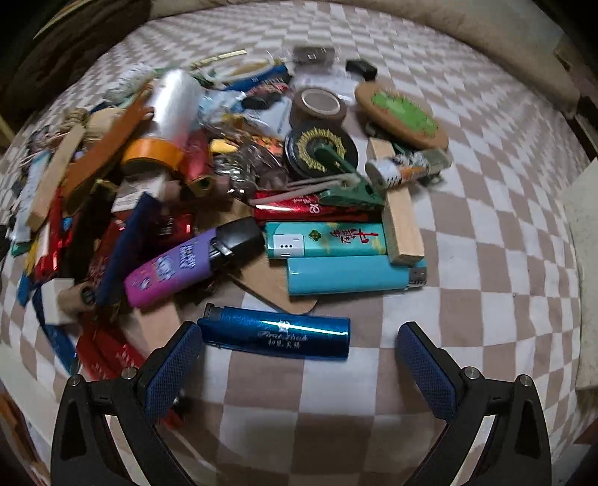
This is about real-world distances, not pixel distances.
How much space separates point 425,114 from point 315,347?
240 mm

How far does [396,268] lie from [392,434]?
0.342 ft

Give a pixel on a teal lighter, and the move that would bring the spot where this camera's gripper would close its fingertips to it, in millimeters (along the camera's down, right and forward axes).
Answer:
[351,274], offset (-27, 27, -2)

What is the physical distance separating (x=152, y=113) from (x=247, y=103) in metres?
0.085

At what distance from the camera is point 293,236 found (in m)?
0.132

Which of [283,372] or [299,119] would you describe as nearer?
[283,372]

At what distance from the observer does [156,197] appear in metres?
0.115

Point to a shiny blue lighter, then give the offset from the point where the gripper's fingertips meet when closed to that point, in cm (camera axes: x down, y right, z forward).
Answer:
(276, 332), offset (0.3, -1.4, -1.2)

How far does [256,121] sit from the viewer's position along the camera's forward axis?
0.160 metres

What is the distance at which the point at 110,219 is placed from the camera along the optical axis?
120mm

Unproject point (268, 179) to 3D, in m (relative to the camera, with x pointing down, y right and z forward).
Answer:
(-0.049, -0.021, 0.137)

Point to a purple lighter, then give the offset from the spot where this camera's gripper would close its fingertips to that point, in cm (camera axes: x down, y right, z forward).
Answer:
(168,271), offset (-2.9, -7.6, -1.5)

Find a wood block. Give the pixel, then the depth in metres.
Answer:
(398, 213), 0.132 metres

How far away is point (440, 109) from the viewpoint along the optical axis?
20.9 centimetres

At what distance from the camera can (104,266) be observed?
106 millimetres

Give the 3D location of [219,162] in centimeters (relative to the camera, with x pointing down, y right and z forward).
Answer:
(-6.4, -5.5, 13.8)

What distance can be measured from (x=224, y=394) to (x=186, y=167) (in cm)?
14.2

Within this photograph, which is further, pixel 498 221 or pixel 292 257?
pixel 498 221

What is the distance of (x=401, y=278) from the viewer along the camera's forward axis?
5.09 inches

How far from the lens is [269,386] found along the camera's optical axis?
114 millimetres

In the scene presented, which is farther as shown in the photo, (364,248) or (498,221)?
(498,221)
